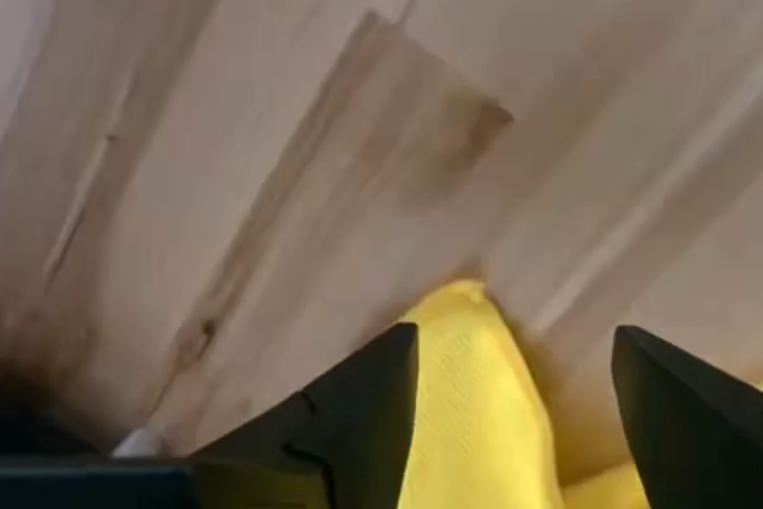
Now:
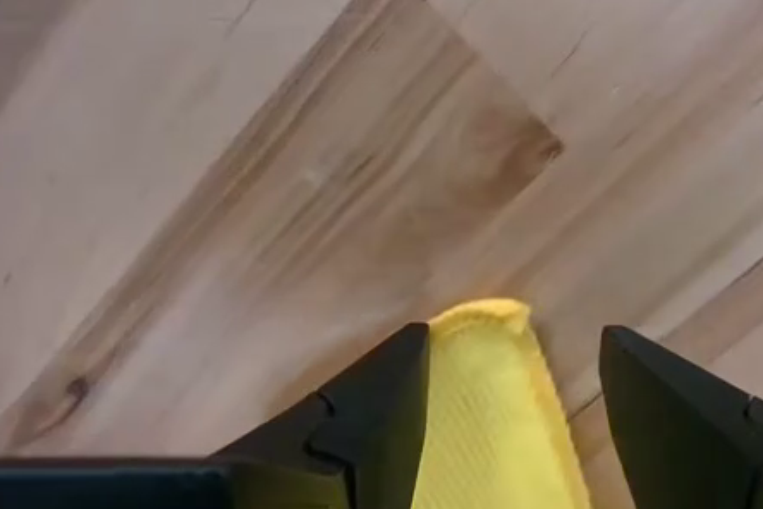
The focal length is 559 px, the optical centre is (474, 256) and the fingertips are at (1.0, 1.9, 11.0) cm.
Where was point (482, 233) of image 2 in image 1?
[462, 188]
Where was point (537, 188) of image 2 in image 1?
[495, 149]
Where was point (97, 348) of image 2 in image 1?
[218, 298]
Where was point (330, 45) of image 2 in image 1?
[340, 70]
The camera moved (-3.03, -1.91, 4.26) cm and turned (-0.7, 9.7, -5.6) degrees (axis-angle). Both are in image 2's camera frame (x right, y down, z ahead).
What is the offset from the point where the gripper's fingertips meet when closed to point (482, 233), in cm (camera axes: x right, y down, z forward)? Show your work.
Match in image 1: (462, 188)
Lens distortion: small
With the camera's turn undone = (462, 188) rotated by (0.7, -9.7, 5.6) degrees = (373, 174)
Shift in x = 373 - 482 = -109 px
Pixels from centre = 373 - 474 = -101 px
Depth = (focal length * move right - pixels from centre * move ahead) / shift = (559 * (-3.03) - (-101) * 4.26) / (-109) = (-1693.77 - (-430.26)) / (-109) = -1263.51 / (-109) = 11.6 cm
Right of the camera = (x - centre x) * depth / focal length = (482 - 474) * 11.6 / 559 = 0.2 cm
Down from the camera = (y - centre y) * depth / focal length = (233 - 256) * 11.6 / 559 = -0.5 cm
From the fingertips = (right, down, depth) - fingertips = (0.2, -0.5, 11.6) - (1.0, 1.9, 11.0) = (-0.8, -2.4, 0.6) cm
Between the fingers? no
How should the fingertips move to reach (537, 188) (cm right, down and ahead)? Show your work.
Match in image 1: (495, 149)
Lens distortion: small
With the camera's turn undone = (495, 149) rotated by (0.7, -9.7, 5.6) degrees = (411, 139)
Shift in x = 411 - 537 = -126 px
Pixels from centre = 411 - 474 = -63 px
Depth = (focal length * move right - pixels from centre * move ahead) / shift = (559 * (-3.03) - (-63) * 4.26) / (-126) = (-1693.77 - (-268.38)) / (-126) = -1425.39 / (-126) = 11.3 cm
Right of the camera = (x - centre x) * depth / focal length = (537 - 474) * 11.3 / 559 = 1.3 cm
Down from the camera = (y - centre y) * depth / focal length = (188 - 256) * 11.3 / 559 = -1.4 cm
From the fingertips = (right, down, depth) - fingertips = (1.3, -1.4, 11.3) - (1.0, 1.9, 11.0) = (0.3, -3.3, 0.3) cm
Between the fingers? no
